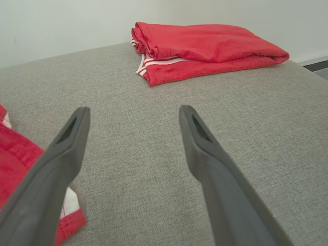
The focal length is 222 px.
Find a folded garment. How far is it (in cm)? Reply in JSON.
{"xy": [206, 46], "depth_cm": 32.5}
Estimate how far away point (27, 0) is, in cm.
52.8
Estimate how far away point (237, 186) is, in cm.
6.9
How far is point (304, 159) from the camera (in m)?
0.190
